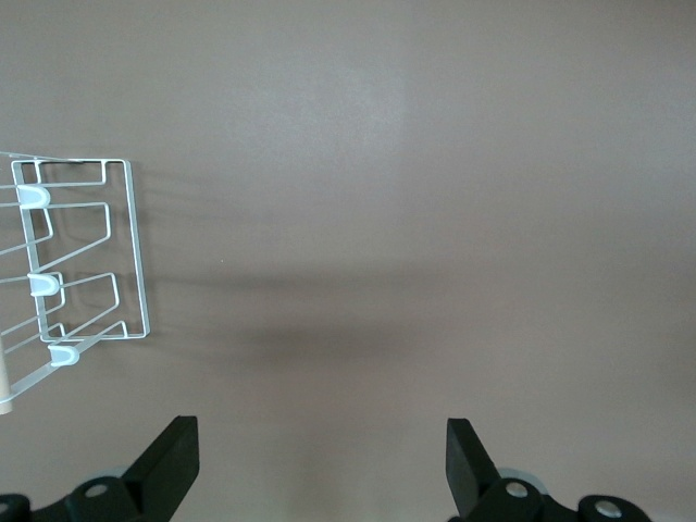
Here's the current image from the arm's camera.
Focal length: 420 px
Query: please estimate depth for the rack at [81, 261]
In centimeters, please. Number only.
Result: 52.0
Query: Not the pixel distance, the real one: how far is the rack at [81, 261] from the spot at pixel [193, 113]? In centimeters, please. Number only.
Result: 23.2
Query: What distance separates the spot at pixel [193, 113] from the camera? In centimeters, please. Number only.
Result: 48.9
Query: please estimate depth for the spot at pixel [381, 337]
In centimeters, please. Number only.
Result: 56.2
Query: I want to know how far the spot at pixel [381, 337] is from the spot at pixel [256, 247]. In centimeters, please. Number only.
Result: 20.1
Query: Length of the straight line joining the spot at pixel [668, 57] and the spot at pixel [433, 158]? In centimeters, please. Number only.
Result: 30.6
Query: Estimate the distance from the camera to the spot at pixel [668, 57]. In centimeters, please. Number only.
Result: 50.3
